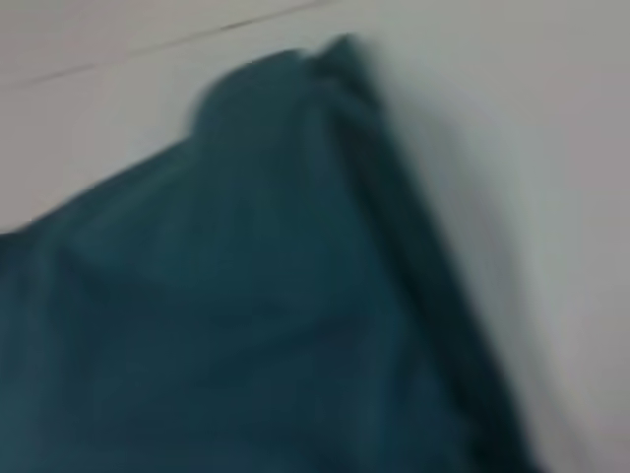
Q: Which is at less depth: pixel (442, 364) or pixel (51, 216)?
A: Pixel (442, 364)
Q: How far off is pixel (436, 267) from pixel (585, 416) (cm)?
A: 7.7 centimeters
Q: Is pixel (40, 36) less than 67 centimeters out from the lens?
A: Yep
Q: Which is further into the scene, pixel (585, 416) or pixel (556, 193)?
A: Pixel (556, 193)
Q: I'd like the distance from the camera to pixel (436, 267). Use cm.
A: 24.9 centimeters
